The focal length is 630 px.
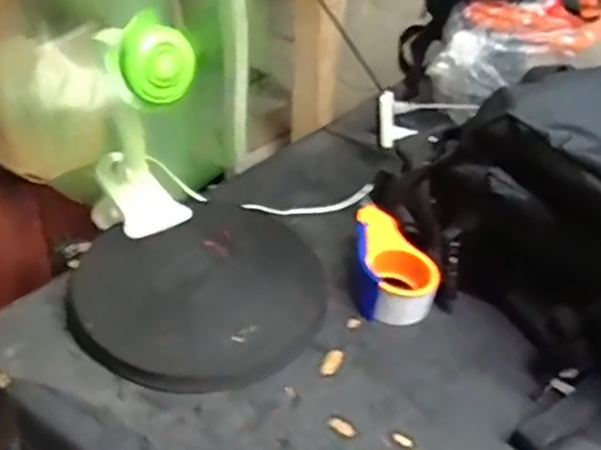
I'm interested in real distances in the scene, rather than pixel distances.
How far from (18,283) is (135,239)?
0.79 meters

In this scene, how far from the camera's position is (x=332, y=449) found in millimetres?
560

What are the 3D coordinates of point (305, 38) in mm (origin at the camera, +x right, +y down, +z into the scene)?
(10, -361, 1220)

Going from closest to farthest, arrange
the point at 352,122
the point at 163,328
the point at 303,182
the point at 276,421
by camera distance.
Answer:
1. the point at 276,421
2. the point at 163,328
3. the point at 303,182
4. the point at 352,122

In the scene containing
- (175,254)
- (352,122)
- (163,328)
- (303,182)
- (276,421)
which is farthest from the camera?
(352,122)

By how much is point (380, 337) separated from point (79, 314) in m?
0.32

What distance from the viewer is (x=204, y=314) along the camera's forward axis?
2.162ft

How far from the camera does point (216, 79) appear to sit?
4.558ft

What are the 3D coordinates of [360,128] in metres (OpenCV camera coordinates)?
(0.101, -0.162, 1.058)

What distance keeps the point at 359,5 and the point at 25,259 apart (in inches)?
40.85

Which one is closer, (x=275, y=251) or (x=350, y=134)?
(x=275, y=251)

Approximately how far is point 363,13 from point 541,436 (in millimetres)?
1330

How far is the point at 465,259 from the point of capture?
0.73m

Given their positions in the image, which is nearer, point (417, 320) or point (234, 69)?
point (417, 320)

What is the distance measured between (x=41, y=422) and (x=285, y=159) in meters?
0.51

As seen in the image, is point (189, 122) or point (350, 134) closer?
point (350, 134)

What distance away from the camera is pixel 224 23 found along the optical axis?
4.331 feet

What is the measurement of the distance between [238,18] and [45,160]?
0.49 m

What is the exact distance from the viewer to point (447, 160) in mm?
681

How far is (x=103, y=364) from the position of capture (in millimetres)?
620

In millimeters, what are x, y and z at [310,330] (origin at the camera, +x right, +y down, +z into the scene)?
(10, 113, 677)

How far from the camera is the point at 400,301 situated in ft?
2.30

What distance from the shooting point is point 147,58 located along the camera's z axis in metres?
0.62
